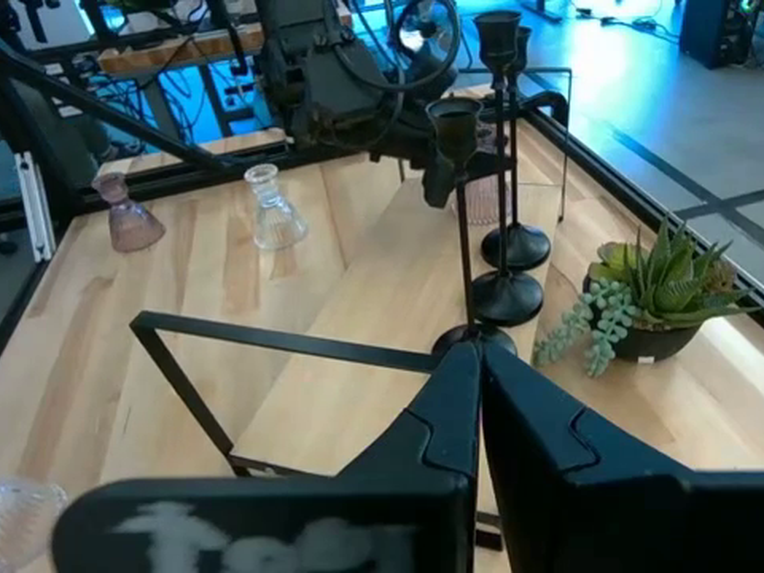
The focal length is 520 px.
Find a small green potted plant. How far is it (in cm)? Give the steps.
Position in the image: (658, 288)
Edge pixels: (548, 334), (731, 265)
Size in the image = √((731 − 548)² + (334 − 265)²) = 196 px
Actual size ≈ 15.6 cm
Depth = focal length × actual size / size in the image = 520 × 15.6 / 196 = 41.4 cm
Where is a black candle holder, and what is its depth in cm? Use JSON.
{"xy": [527, 245], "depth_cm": 50.0}
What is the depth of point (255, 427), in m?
0.386
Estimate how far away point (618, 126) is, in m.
2.716
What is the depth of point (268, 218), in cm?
63.5
